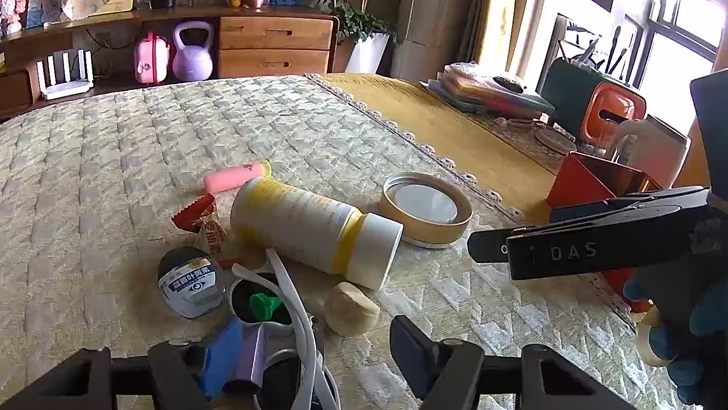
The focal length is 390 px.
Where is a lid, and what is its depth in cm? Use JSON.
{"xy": [375, 244], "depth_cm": 22.0}
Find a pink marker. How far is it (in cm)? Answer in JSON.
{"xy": [230, 179], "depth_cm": 31.1}
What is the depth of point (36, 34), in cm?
113.5
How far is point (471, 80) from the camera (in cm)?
61.1
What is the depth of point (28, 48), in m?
1.179
